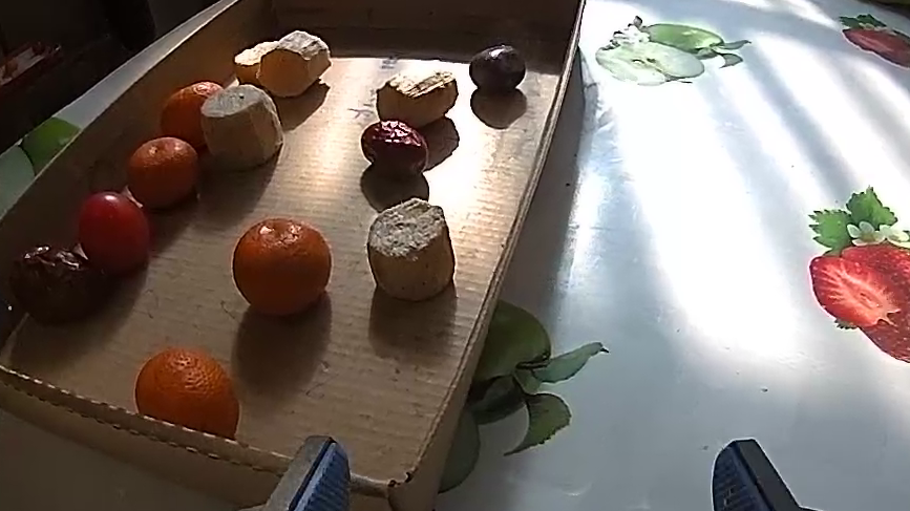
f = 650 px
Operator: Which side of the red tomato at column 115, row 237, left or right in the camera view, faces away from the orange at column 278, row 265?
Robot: left
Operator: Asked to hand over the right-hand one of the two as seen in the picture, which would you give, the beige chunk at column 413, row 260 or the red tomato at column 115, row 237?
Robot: the beige chunk
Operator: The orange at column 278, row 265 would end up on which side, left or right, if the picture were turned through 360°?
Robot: left
